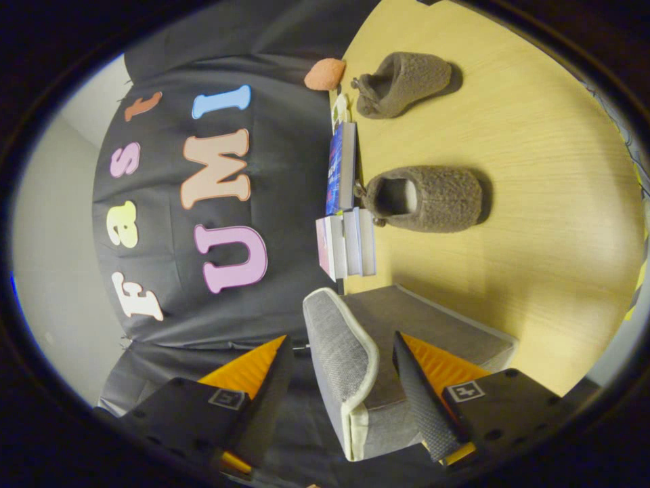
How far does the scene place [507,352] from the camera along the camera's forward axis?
0.120 meters

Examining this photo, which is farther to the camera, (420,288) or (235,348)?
(235,348)

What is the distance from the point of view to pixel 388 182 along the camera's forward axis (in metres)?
0.263

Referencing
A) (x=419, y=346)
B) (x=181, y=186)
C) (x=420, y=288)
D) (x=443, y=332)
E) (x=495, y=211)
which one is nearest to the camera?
(x=419, y=346)

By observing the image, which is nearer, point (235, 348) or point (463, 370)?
point (463, 370)

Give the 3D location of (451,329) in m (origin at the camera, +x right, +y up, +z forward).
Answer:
(0.129, -0.101, 0.186)

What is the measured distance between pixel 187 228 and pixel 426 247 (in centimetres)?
94.8

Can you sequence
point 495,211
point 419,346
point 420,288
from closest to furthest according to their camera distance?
point 419,346
point 495,211
point 420,288

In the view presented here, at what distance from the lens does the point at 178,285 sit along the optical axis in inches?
34.45

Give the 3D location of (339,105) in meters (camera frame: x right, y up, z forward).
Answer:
(0.035, 0.510, 0.580)

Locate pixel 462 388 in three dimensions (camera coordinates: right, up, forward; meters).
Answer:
(0.052, -0.064, 0.055)

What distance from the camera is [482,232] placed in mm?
178

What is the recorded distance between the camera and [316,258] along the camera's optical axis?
959 mm

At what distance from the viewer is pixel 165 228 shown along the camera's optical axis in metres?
0.835

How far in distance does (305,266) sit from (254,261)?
222mm

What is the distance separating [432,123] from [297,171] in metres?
0.739

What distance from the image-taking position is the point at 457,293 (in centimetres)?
22.2

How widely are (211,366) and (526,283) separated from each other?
114.9 centimetres

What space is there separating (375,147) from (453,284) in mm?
350

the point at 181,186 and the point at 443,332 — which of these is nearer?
the point at 443,332

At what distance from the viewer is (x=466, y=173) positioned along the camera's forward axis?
16.4cm

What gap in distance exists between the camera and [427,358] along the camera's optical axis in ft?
0.312

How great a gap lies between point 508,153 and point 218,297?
1.083 meters
